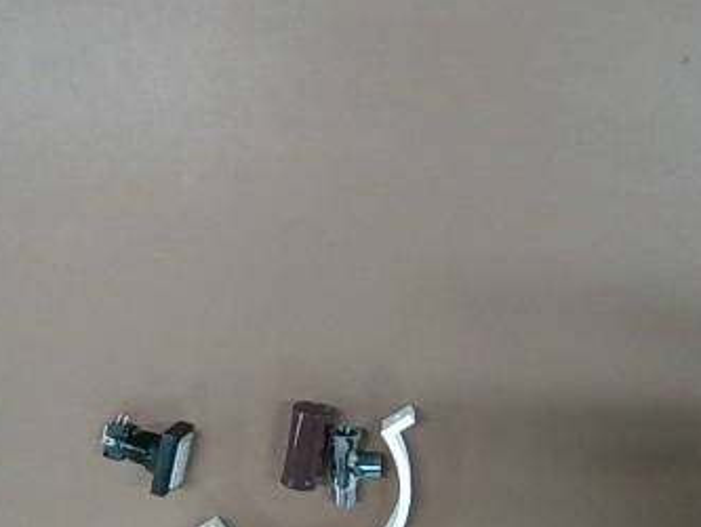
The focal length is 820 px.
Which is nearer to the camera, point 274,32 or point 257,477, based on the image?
point 274,32

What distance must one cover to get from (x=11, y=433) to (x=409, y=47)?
0.41m

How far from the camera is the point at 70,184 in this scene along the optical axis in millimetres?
591

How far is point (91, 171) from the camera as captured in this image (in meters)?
0.59

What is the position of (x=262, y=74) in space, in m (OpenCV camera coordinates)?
(-0.062, -0.129, 0.579)

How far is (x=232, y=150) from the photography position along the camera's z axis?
58.6 centimetres

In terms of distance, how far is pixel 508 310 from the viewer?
0.60 m

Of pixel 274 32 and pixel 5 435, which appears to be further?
pixel 5 435

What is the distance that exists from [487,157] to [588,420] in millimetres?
209

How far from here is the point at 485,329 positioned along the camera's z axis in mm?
598

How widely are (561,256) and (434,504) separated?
0.689 ft

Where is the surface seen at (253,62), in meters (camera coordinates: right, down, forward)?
(-0.067, -0.138, 0.578)

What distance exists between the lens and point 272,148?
58.5 centimetres

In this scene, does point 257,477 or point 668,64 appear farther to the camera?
point 257,477

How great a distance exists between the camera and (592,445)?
1.995 ft

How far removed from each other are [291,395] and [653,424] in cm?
27.2

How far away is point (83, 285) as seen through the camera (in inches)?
23.64

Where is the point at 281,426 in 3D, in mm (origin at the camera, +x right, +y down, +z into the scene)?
(-53, 124, 611)

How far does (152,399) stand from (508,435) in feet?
0.89

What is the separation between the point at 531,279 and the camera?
0.59 meters

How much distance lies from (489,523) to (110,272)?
0.34m
